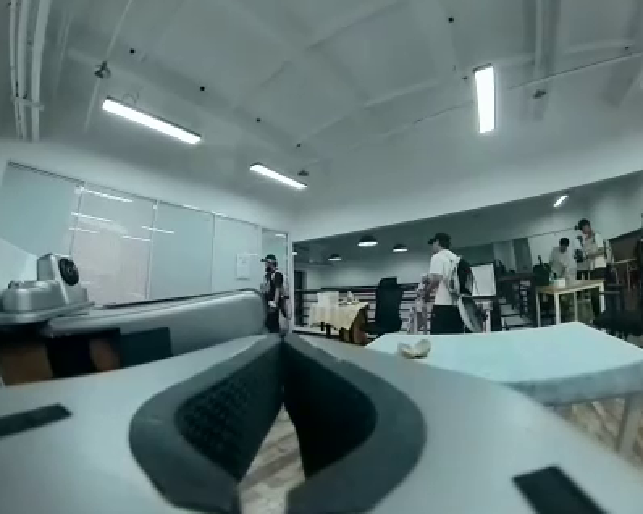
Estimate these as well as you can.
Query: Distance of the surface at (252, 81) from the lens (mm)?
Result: approximately 2586 mm
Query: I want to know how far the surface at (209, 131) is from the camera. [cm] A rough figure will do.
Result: approximately 333 cm
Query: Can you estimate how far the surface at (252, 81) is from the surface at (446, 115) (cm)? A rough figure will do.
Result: approximately 313 cm
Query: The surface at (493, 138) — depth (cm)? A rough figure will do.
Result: approximately 344 cm
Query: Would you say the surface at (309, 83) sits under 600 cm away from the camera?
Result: yes
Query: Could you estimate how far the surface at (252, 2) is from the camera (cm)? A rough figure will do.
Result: approximately 151 cm
